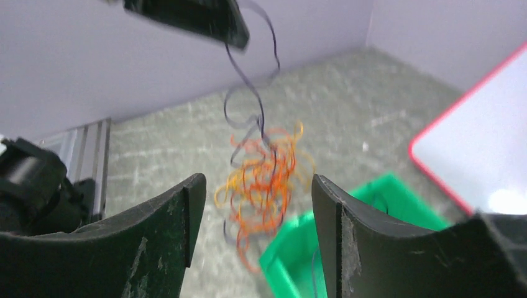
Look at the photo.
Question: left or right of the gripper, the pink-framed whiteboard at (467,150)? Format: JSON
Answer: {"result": "right"}

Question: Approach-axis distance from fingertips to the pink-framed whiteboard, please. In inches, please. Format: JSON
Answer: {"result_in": 6}

